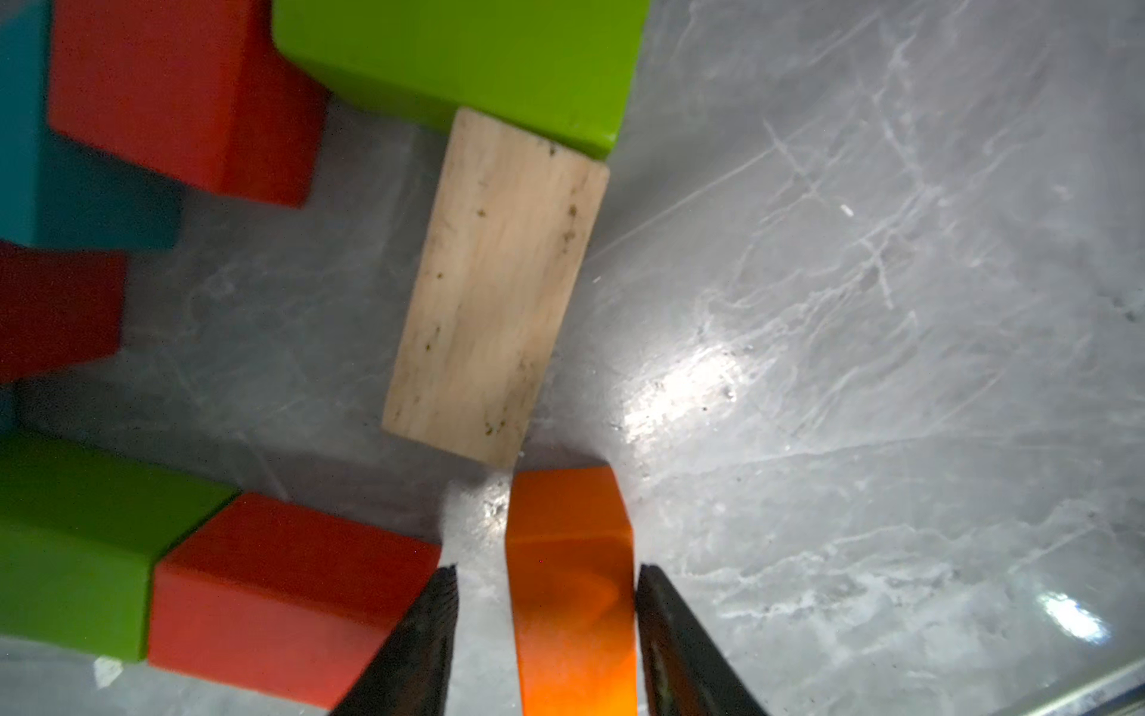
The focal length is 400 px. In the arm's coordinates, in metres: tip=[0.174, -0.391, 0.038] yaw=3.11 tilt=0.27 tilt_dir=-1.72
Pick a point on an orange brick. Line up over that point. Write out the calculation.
Orange brick: at (571, 589)
Spot straight below the gripper: (561, 584)
Gap right in the picture ≈ 0.003 m
Gap up in the picture ≈ 0.004 m
Picture right, in the arm's axes = (cos(yaw), sin(yaw)) = (cos(3.11), sin(3.11)) = (-1.000, 0.032)
Picture up, in the arm's axes = (-sin(yaw), cos(yaw)) = (-0.032, -1.000)
Move = gap right * picture right + gap up * picture up = 0.003 * (-1.000, 0.032) + 0.004 * (-0.032, -1.000) = (-0.003, -0.004) m
New position = tip + move = (0.174, -0.391) + (-0.003, -0.004) = (0.171, -0.395) m
Distance to move = sqrt((-0.003)^2 + (-0.004)^2) = 0.005 m
Lined up to begin with (within 0.02 m)? 0.005 < 0.02, so yes
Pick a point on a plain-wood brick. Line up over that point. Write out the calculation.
Plain-wood brick: at (495, 290)
Spot straight below the gripper: (561, 584)
Gap right in the picture ≈ -0.012 m
Gap up in the picture ≈ 0.065 m
Picture right, in the arm's axes = (cos(yaw), sin(yaw)) = (cos(3.11), sin(3.11)) = (-1.000, 0.032)
Picture up, in the arm's axes = (-sin(yaw), cos(yaw)) = (-0.032, -1.000)
Move = gap right * picture right + gap up * picture up = -0.012 * (-1.000, 0.032) + 0.065 * (-0.032, -1.000) = (0.010, -0.065) m
New position = tip + move = (0.174, -0.391) + (0.010, -0.065) = (0.184, -0.456) m
Distance to move = sqrt(0.010^2 + (-0.065)^2) = 0.066 m
Lined up to begin with (within 0.02 m)? 0.066 >= 0.02, so no
